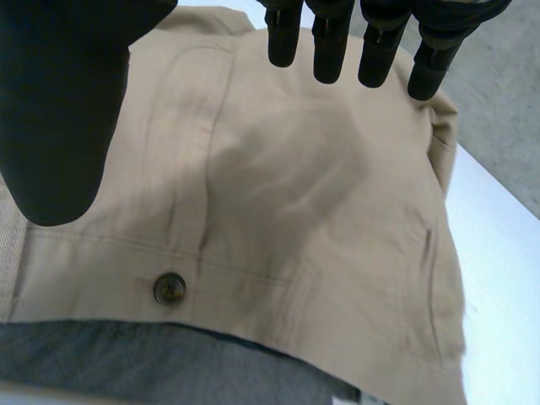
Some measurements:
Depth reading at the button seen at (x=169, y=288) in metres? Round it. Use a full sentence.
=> The button seen at (x=169, y=288) has a depth from the camera of 0.18 meters.
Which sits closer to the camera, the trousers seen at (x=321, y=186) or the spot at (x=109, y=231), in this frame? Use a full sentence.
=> Of the trousers seen at (x=321, y=186) and the spot at (x=109, y=231), the shallower in depth is the spot at (x=109, y=231).
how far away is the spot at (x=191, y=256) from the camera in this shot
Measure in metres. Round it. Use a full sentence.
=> The range from the camera to the spot at (x=191, y=256) is 0.19 meters.
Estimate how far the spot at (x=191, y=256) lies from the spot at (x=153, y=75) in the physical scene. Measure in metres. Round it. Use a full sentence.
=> As the crow flies, the spot at (x=153, y=75) to the spot at (x=191, y=256) is 0.12 meters.
